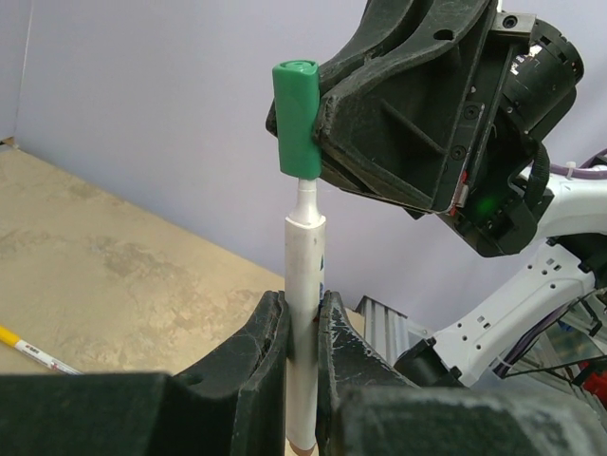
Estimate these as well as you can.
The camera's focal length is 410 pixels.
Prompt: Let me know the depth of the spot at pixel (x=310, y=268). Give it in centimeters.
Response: Approximately 12.3 cm.

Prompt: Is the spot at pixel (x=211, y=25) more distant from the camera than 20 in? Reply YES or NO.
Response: YES

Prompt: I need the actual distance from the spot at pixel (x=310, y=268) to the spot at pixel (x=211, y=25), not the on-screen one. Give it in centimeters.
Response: Best guess: 65.1 cm.

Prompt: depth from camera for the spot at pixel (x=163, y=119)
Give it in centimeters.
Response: The depth is 73.3 cm.

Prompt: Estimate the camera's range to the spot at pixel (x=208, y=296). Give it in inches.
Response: About 25.2 in from the camera.

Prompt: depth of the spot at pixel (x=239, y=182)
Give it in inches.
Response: I'd say 29.7 in.

